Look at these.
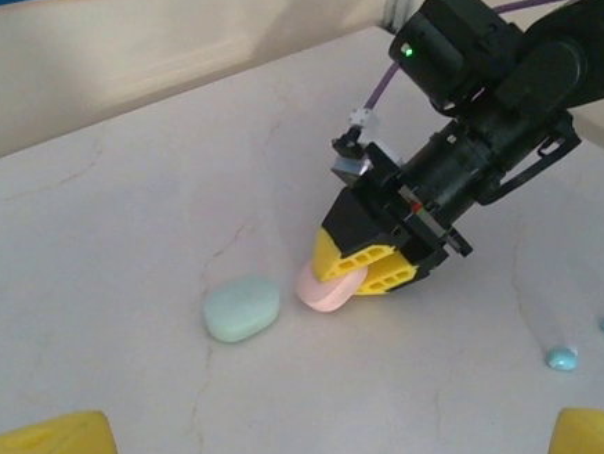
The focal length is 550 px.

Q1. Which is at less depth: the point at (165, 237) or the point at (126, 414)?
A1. point at (126, 414)

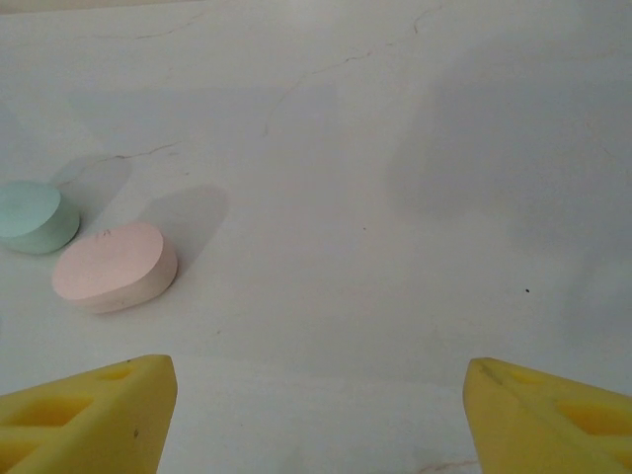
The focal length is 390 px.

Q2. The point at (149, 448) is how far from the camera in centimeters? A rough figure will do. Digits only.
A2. 8

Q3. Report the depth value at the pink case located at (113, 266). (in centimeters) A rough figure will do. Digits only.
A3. 19

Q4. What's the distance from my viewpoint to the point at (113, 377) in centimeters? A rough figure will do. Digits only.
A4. 8

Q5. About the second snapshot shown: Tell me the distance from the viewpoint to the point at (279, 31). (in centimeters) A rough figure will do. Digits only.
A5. 35

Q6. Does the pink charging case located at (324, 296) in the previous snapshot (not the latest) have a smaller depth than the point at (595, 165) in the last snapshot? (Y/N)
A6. N

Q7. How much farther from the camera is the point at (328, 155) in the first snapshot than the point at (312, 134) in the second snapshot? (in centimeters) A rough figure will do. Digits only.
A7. 31

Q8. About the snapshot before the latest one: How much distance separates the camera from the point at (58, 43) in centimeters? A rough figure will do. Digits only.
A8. 53

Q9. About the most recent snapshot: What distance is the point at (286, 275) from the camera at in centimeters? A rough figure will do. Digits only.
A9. 20

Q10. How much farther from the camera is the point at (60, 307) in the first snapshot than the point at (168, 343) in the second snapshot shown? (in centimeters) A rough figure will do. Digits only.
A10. 22

